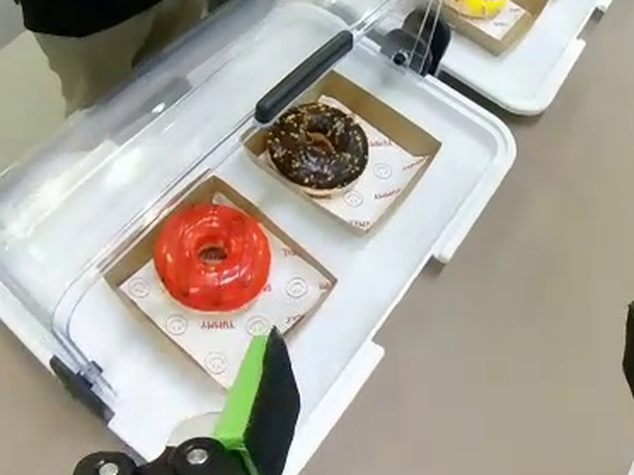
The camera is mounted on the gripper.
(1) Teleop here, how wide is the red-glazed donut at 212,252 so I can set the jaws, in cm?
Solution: 9.6
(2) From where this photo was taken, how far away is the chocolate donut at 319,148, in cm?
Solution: 59.2
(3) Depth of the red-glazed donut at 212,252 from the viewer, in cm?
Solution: 49.7
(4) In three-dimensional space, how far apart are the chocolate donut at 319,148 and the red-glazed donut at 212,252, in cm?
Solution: 15.2
